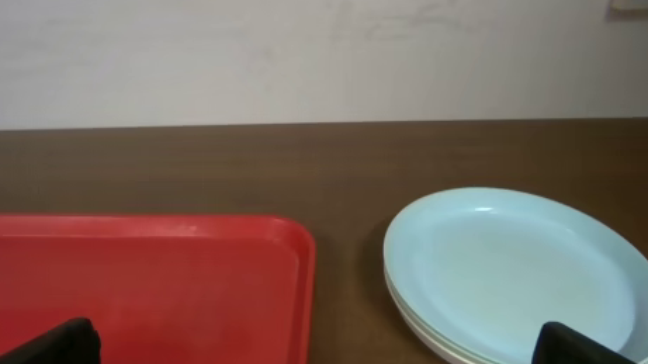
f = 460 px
the spot at pixel x=239, y=132 distance from lens (cm): 60.6
the spot at pixel x=390, y=139 depth from viewpoint (cm): 58.0
the spot at pixel x=623, y=121 ↔ the spot at pixel x=302, y=203 distance (cm): 46.7
estimated depth of the spot at pixel x=342, y=72 (cm): 59.8
the spot at pixel x=291, y=73 observed depth (cm): 59.8
